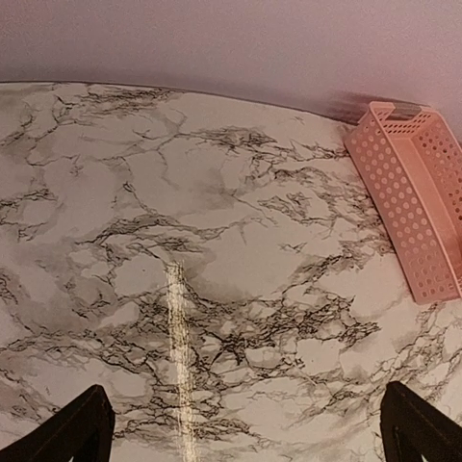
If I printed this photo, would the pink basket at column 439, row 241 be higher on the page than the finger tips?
yes
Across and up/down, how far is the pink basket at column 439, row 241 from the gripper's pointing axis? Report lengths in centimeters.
right by 25.0, down by 6.9
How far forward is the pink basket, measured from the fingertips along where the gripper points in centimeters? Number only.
26.7
